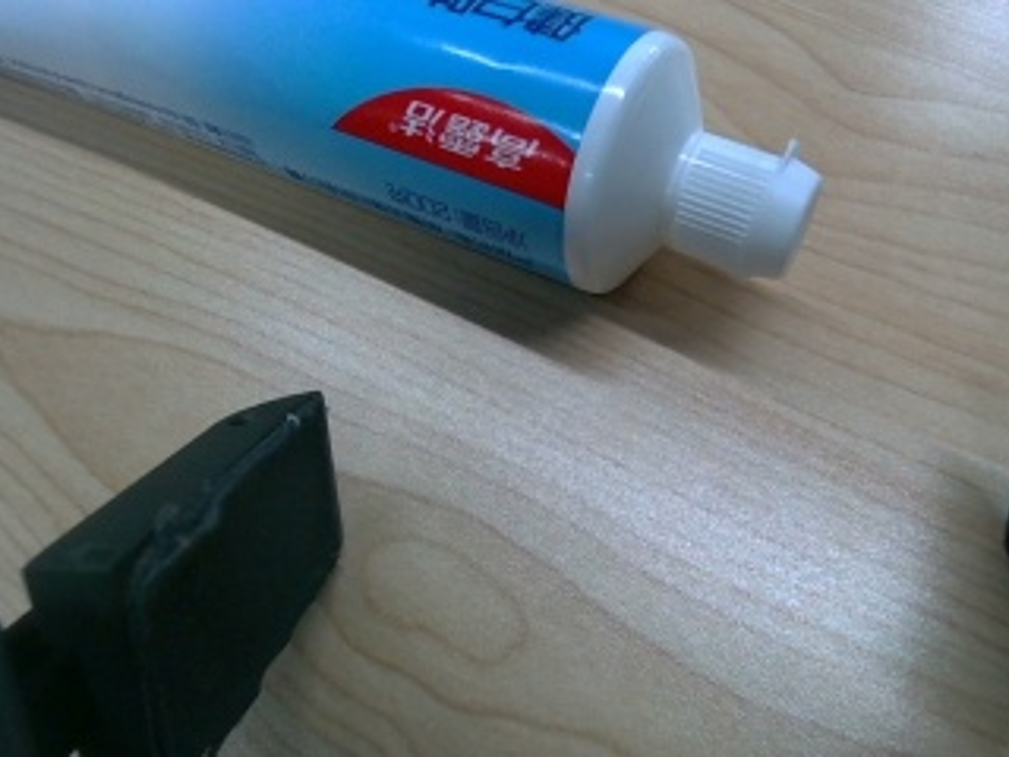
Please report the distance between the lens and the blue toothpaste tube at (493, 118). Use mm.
89 mm
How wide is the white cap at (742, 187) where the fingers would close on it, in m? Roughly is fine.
0.02 m
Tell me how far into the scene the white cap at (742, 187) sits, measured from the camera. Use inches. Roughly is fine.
4 in
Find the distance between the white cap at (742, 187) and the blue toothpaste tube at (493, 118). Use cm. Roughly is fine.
3 cm
